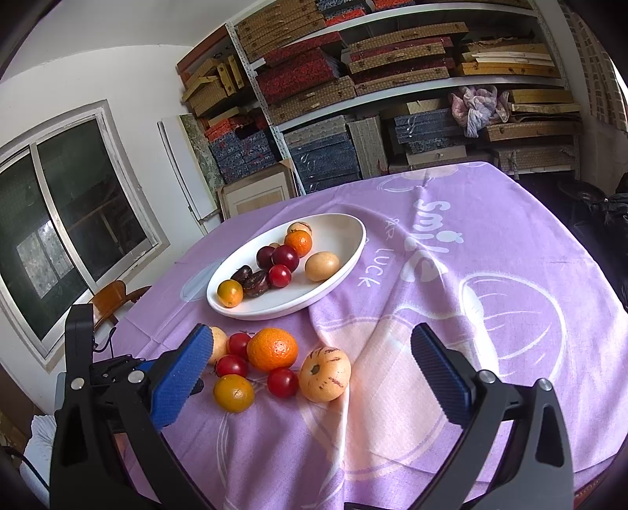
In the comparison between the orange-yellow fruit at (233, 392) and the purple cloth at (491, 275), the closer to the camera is the orange-yellow fruit.
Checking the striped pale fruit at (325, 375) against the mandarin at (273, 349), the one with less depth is the striped pale fruit.
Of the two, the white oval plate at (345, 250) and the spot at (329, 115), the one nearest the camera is the white oval plate at (345, 250).
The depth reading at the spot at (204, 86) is 130.9 centimetres.
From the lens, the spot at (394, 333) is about 20.8 centimetres away.
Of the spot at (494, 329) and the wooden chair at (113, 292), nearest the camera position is the spot at (494, 329).
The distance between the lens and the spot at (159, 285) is 58.4 centimetres.
